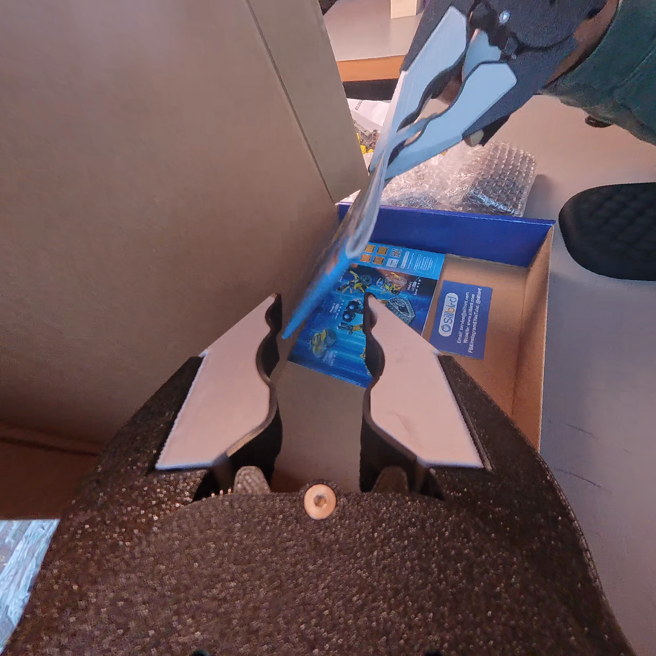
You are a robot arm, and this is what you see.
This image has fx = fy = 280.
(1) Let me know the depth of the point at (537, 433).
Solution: 18.4 centimeters
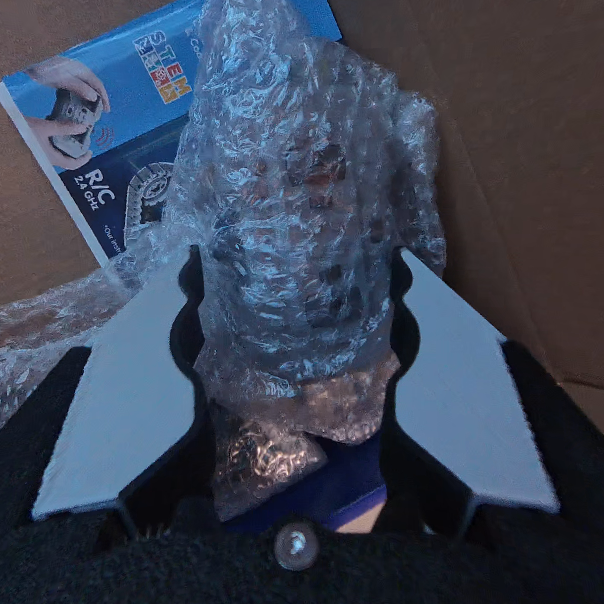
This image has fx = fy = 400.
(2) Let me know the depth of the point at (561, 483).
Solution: 6.4 centimeters
